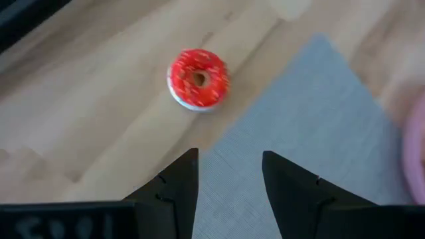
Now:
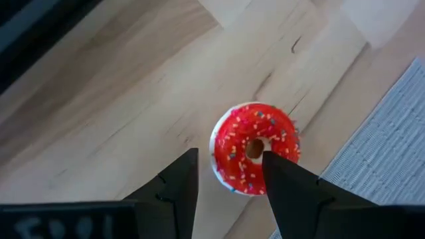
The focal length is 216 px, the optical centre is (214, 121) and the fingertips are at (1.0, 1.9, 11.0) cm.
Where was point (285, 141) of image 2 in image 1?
[218, 73]
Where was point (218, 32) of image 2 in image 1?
[170, 7]
